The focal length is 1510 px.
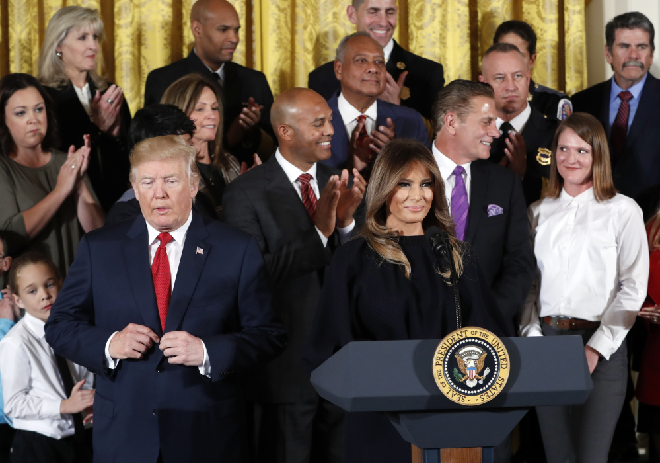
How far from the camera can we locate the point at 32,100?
24.6 ft

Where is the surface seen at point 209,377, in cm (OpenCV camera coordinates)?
(-38, 46, 473)

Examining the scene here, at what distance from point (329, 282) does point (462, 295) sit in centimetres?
43

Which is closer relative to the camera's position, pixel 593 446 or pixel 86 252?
pixel 86 252

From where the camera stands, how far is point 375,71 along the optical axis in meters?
7.96

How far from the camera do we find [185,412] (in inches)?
184

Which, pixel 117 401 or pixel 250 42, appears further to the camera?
pixel 250 42

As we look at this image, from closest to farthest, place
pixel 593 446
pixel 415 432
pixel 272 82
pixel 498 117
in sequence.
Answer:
pixel 415 432, pixel 593 446, pixel 498 117, pixel 272 82

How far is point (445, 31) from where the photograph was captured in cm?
1044

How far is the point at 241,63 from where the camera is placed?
403 inches

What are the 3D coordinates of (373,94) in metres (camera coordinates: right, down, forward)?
(0.23, -0.72, 8.00)

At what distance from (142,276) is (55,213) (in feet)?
9.58

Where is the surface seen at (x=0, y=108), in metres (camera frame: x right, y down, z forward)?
(-1.63, -0.61, 7.50)

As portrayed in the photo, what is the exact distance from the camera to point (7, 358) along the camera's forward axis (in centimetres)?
629

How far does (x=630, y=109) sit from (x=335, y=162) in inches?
78.5

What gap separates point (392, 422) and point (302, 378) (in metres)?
2.83

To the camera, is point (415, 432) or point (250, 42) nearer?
point (415, 432)

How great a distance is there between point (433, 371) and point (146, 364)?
1571 mm

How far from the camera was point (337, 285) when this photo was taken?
4730 mm

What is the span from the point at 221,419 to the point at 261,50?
5.95 m

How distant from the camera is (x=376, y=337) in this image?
4.70m

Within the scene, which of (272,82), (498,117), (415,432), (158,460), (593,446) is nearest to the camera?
(415,432)

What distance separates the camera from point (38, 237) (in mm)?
7547
